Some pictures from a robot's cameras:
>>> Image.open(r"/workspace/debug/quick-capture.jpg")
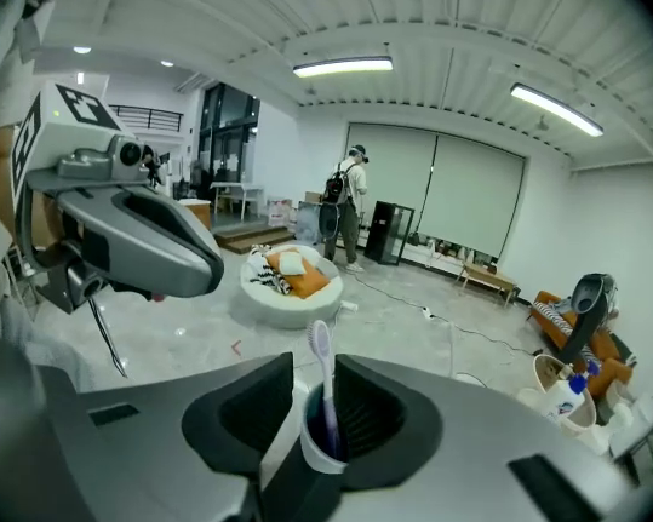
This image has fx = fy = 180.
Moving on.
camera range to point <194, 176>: 16.9 ft.
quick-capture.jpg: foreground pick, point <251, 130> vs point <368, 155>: Point <368, 155>.
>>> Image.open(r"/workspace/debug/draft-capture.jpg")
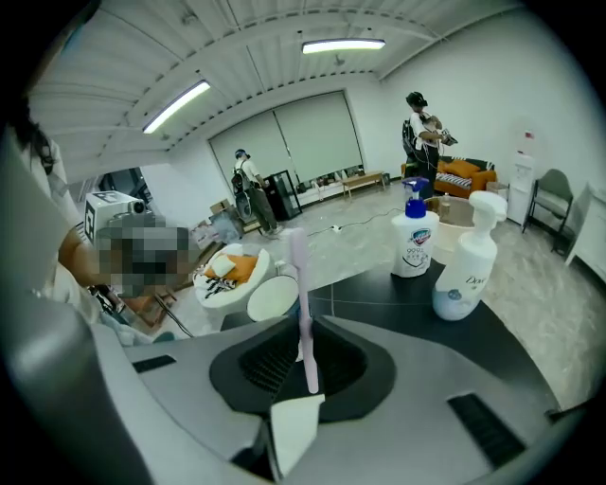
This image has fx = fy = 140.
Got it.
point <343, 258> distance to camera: 5.2 ft.
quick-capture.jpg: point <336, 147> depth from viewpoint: 11.8 ft.
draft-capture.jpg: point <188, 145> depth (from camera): 8.6 ft.
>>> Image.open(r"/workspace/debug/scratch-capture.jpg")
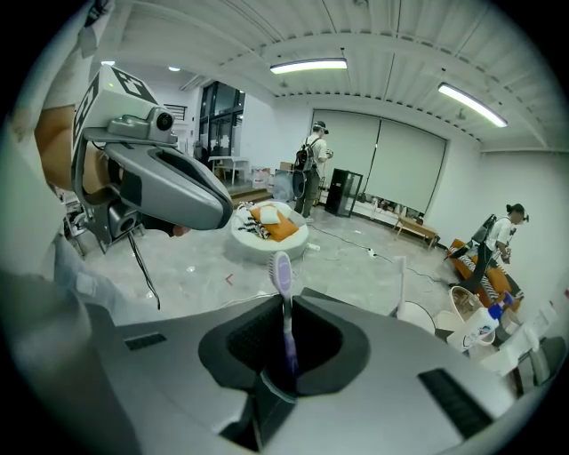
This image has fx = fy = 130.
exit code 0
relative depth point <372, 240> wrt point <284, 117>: -3.2 ft.
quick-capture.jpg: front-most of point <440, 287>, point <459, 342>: Point <459, 342>.
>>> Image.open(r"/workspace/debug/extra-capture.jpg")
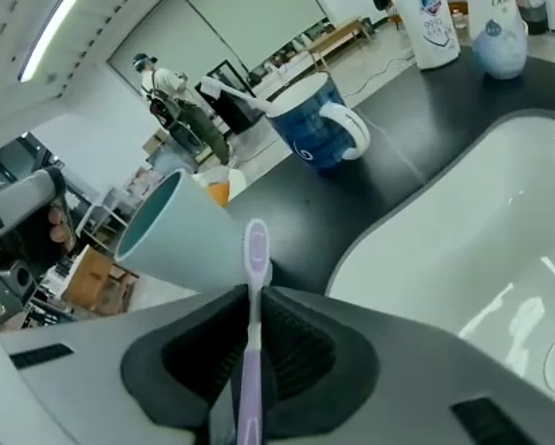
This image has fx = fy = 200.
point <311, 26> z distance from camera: 8.7 ft.
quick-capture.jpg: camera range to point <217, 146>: 17.0 ft.
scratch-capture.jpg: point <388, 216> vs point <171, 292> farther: Point <388, 216>.
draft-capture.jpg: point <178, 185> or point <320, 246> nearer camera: Point <320, 246>.
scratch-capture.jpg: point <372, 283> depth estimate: 4.5 ft.
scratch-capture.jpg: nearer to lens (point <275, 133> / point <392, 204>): Point <392, 204>.
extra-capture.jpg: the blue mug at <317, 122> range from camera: 0.6 ft.
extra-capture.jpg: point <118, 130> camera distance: 9.8 ft.
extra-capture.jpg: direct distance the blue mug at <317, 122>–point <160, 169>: 12.6 ft.
